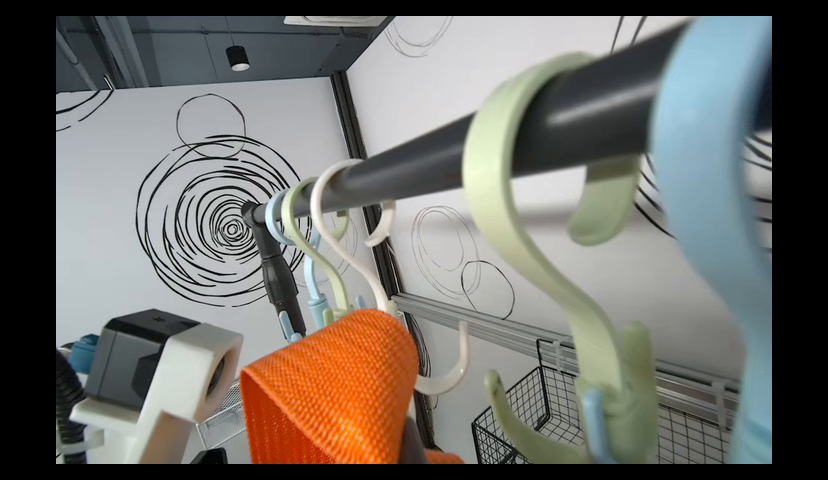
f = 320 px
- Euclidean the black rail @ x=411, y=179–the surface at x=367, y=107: 659 millimeters
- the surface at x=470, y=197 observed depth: 76 millimeters
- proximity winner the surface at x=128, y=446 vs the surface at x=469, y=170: the surface at x=469, y=170
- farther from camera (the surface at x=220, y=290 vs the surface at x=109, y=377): the surface at x=220, y=290
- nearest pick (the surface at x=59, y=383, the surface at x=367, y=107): the surface at x=59, y=383
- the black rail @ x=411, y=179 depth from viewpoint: 107 millimeters
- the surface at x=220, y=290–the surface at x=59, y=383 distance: 553 millimeters
